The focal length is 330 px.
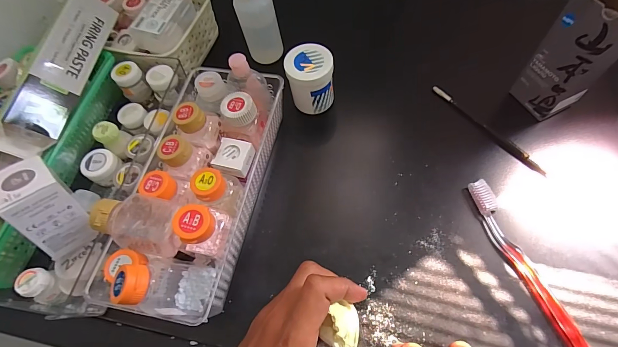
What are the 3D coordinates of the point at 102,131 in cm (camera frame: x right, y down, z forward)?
(-23.1, -4.6, 38.4)

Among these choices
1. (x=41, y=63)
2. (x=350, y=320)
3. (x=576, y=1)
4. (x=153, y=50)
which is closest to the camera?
(x=350, y=320)

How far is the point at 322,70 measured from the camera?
0.37m

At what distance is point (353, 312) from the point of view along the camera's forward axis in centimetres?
26.0

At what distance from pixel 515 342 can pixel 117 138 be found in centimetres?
46.5

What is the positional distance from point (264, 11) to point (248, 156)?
0.623 feet

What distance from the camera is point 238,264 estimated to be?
1.145ft

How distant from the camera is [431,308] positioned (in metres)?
0.30

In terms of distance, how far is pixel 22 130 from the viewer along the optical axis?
348mm

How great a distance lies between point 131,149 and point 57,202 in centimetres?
11.0

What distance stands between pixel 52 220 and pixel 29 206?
0.02m

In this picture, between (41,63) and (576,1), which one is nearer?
(576,1)

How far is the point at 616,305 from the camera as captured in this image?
0.28 metres

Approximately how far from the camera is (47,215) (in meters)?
0.30

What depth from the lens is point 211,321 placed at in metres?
0.32

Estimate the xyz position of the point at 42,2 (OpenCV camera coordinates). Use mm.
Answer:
(-388, -250, 511)

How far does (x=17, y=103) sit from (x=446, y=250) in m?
0.46

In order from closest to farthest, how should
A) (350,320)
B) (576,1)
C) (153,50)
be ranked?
(350,320), (576,1), (153,50)

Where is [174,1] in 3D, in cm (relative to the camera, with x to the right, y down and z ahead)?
(-16.4, -21.1, 42.1)

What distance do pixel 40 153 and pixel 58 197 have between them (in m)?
0.11

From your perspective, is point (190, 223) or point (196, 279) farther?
point (196, 279)

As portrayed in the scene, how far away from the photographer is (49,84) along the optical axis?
0.37m

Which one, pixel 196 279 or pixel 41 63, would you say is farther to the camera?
pixel 41 63
